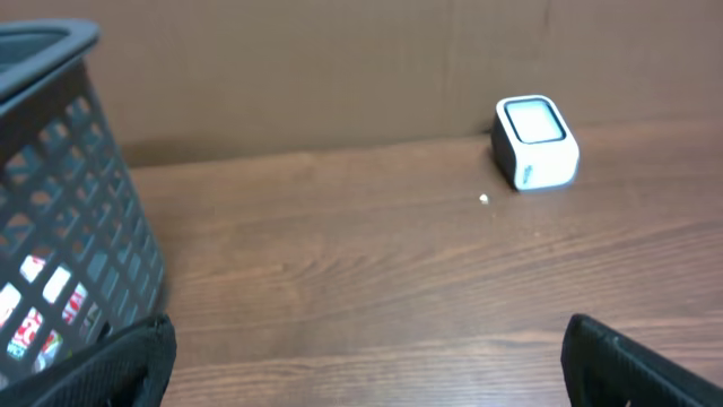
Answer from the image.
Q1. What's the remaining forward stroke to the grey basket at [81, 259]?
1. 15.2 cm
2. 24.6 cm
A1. 1

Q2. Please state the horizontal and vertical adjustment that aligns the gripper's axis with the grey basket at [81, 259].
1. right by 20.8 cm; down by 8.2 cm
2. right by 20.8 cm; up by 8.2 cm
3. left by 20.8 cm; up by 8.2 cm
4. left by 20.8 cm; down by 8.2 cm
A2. 4

